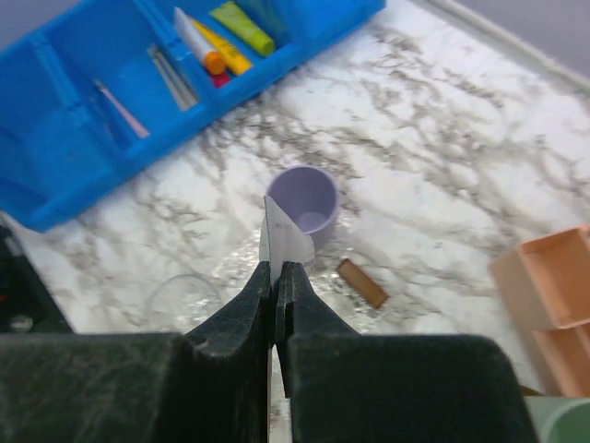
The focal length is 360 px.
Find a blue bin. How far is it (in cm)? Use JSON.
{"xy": [68, 148], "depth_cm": 57.6}
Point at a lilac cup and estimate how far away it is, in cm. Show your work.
Position in the image: (304, 189)
Endpoints: (286, 170), (335, 225)
Apparent size = √((335 − 286)² + (225 − 170)²) = 74 px
True size ≈ 8.0 cm
Distance = focal length × true size / apparent size = 360 × 8.0 / 74 = 38.9 cm
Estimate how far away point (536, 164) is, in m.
0.46
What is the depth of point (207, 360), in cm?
4.0
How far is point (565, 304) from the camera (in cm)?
39.6
